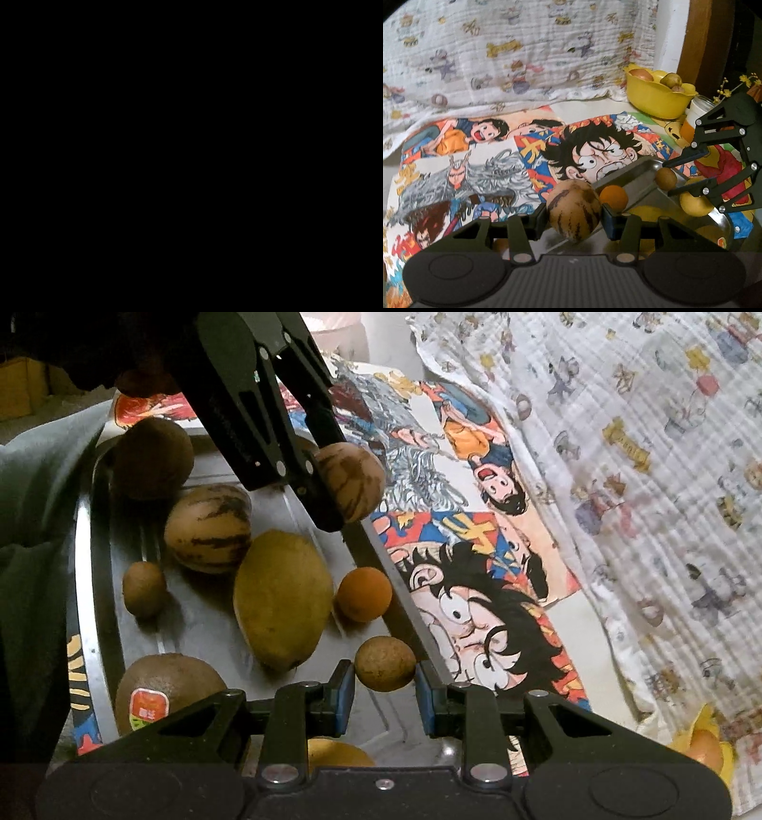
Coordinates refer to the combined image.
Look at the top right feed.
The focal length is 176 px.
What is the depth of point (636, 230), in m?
0.083
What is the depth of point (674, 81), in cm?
39.5
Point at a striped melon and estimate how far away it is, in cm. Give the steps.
Pixel: (574, 211)
Edge pixels: (551, 191), (597, 226)
Apparent size = sqrt((597 - 551)^2 + (226 - 191)^2) = 58 px
True size ≈ 4.7 cm
Depth = focal length * true size / apparent size = 176 * 4.7 / 58 = 14.3 cm
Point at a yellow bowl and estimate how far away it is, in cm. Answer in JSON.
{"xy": [655, 99], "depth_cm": 35.5}
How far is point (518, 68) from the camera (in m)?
0.305
